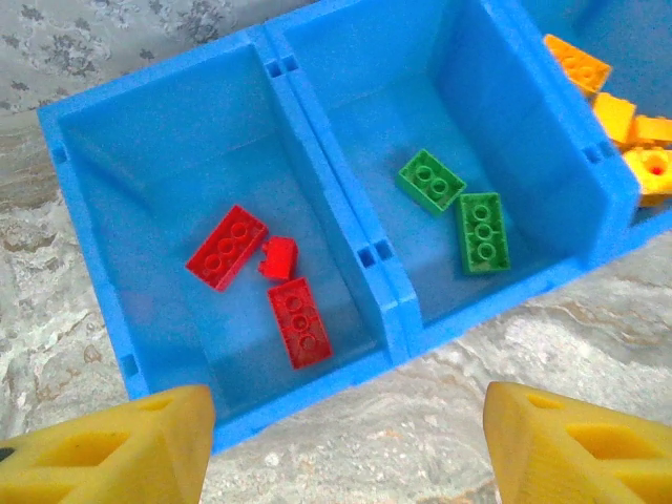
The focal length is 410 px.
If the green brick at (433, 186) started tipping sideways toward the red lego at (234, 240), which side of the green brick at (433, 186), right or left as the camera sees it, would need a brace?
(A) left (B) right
(A) left
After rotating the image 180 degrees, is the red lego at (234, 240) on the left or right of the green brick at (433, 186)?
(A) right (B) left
(A) right
